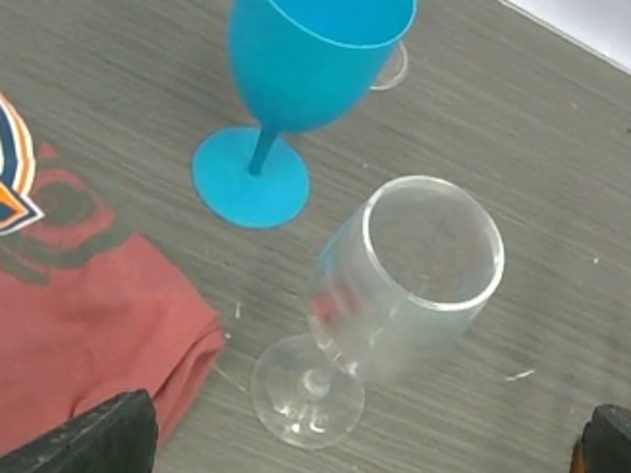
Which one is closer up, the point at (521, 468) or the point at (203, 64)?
The point at (521, 468).
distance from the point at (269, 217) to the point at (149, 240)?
About 7.5 cm.
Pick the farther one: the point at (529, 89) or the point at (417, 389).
The point at (529, 89).
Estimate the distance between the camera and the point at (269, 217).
About 47.8 cm.
